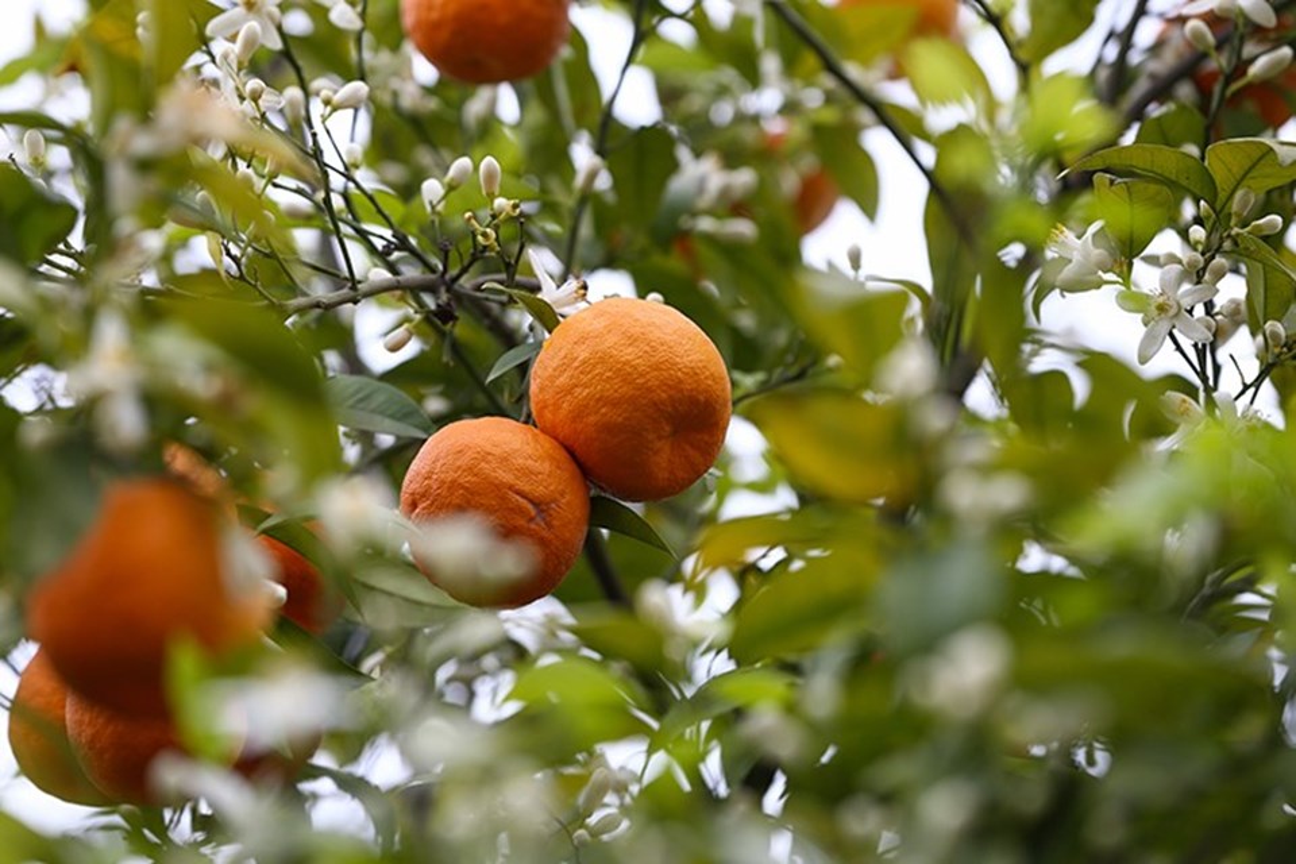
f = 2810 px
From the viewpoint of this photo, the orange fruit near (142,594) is 81.6 cm away.
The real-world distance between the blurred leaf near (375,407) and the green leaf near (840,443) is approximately 36.4 cm.
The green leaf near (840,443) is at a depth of 80.4 cm.
